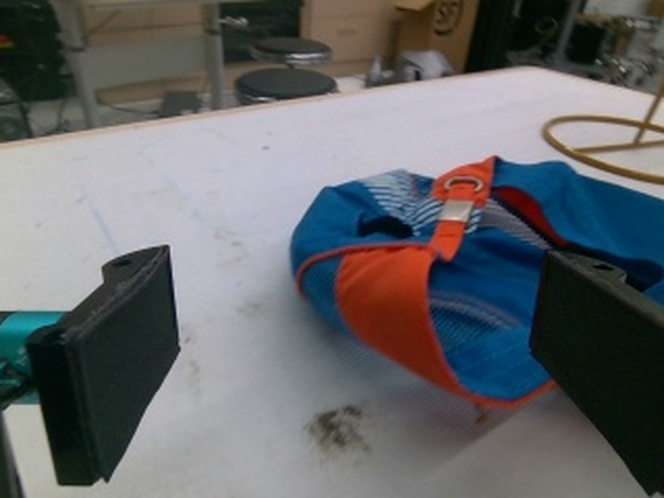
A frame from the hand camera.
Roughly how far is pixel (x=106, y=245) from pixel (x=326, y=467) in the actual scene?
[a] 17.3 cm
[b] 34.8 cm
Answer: a
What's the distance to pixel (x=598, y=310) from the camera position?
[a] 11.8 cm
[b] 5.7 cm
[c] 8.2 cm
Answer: c
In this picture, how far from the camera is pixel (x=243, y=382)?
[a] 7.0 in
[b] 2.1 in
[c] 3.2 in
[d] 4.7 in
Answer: a
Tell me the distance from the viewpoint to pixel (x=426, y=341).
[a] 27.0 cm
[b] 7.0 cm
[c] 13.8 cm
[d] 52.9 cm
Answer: c
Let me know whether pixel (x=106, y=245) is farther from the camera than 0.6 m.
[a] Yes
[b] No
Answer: b
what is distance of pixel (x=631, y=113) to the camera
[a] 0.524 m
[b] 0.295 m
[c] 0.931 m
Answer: a
